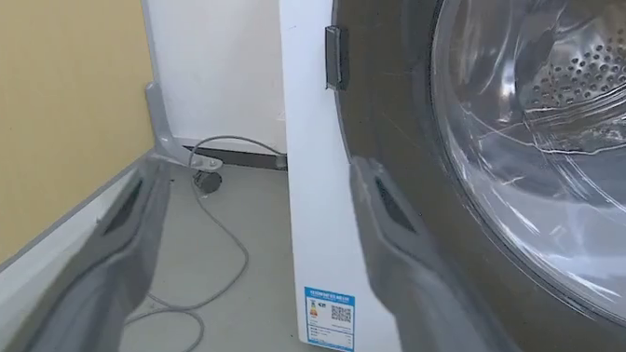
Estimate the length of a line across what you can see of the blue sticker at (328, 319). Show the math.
Actual size ~ 6.7 cm
Opposite edges: (307, 318), (354, 321)
Size in the image = sqrt((354 - 307)**2 + (321 - 318)**2) = 47 px
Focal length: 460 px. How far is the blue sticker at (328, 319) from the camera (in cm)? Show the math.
Depth = focal length * actual size / size in the image = 460 * 6.7 / 47 = 65.6 cm
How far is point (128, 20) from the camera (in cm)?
106.4
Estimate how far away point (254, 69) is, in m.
1.123
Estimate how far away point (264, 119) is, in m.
1.179
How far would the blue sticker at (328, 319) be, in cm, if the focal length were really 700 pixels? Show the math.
Depth = focal length * actual size / size in the image = 700 * 6.7 / 47 = 99.8 cm
